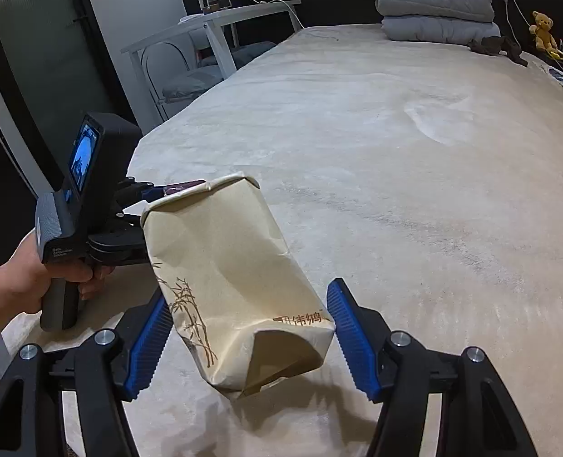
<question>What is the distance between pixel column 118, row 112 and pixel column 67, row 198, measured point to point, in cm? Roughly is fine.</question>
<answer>About 162 centimetres.</answer>
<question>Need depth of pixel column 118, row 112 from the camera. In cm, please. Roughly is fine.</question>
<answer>Around 139 centimetres.</answer>
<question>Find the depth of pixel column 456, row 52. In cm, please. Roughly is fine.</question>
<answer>About 72 centimetres.</answer>
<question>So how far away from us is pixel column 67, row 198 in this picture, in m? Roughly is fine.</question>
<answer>It's about 0.17 metres away.</answer>
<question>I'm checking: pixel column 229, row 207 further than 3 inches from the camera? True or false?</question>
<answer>true</answer>
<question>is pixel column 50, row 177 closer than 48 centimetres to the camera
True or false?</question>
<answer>false</answer>
